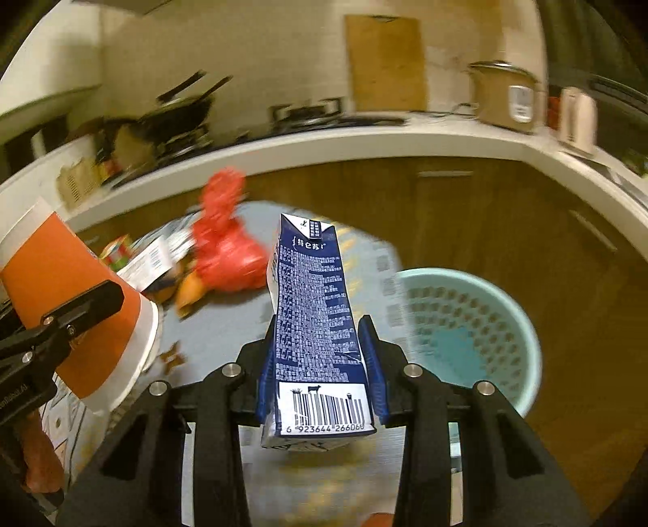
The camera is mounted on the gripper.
Along the viewing direction, how far away is the red bag at [227, 251]? I need it in m. Answer: 0.241
depth from camera for the teal basket at [466, 328]
I need it in m. Answer: 0.356
How far does the camera sit from the blue carton at [314, 324]? I need it in m. Answer: 0.103
What is the true 3D distance from the red bag at [227, 251] to pixel [228, 217]? I need it in m. Answer: 0.037
Using depth, how far is the teal basket at [466, 328] from the blue carton at [314, 324]? I need it in m. Answer: 0.360
What's the spatial distance between pixel [388, 461] and pixel [235, 140]? I need it in m. Answer: 0.614
Would pixel [471, 241] be farther from the viewpoint than pixel [265, 364]? (Y/N) Answer: Y
For pixel [228, 217] and pixel [235, 140], whose distance to the camera is larger? Answer: pixel [235, 140]
